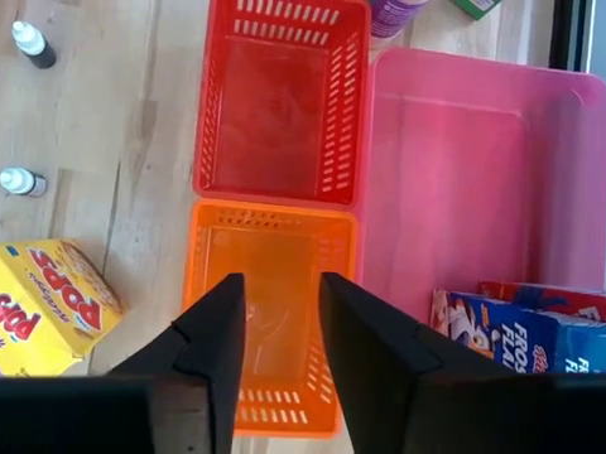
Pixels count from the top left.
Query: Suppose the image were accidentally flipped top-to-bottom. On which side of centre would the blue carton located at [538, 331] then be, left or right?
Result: Right.
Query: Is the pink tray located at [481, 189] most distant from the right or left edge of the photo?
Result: Left.
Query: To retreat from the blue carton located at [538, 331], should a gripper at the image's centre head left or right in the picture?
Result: Left.
